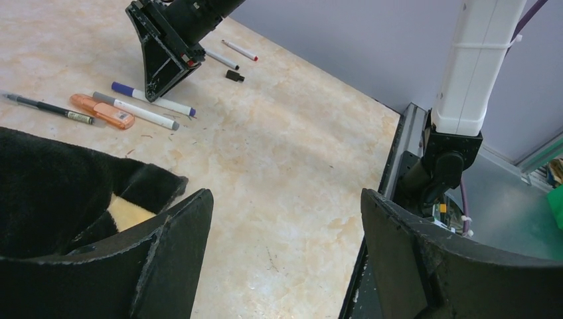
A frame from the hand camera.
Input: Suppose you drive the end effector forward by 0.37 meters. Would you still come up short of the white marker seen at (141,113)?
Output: no
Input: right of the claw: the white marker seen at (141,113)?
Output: no
